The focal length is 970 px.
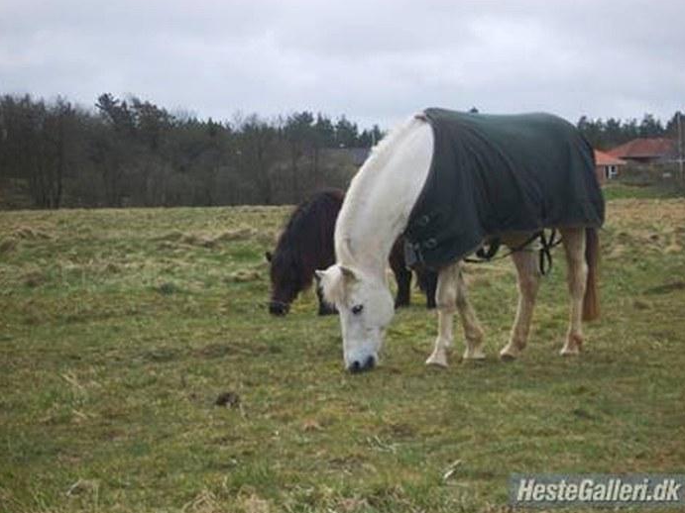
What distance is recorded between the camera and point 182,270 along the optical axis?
56.6ft

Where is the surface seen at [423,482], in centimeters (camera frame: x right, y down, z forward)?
(39, 109, 466)

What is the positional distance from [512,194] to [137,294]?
8.01 m

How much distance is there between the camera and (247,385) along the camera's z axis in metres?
7.75

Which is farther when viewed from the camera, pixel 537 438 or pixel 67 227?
pixel 67 227

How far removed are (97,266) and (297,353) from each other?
9.21m

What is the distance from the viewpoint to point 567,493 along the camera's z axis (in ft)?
14.5

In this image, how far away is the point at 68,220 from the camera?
21.2 metres

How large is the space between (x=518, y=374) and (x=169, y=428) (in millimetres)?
2942

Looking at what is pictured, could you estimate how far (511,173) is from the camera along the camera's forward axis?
8.36 meters

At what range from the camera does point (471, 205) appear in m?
8.05

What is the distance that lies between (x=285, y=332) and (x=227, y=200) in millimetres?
4439

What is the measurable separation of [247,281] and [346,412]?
9.93 meters

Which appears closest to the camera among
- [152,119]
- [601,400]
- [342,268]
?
[601,400]

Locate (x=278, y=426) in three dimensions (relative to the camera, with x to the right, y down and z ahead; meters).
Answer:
(-0.41, 1.09, 6.23)

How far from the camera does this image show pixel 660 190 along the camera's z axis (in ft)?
131

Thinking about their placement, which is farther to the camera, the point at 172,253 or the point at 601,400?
the point at 172,253

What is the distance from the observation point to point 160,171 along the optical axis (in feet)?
39.5

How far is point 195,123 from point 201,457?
6.34 metres

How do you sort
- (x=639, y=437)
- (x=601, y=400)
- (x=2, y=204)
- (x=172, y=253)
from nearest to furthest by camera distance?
1. (x=639, y=437)
2. (x=601, y=400)
3. (x=2, y=204)
4. (x=172, y=253)

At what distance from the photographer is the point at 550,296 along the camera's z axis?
45.7 ft

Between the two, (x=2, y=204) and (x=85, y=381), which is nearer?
(x=85, y=381)

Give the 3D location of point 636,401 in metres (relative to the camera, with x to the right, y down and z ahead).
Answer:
(2.02, 1.00, 6.64)
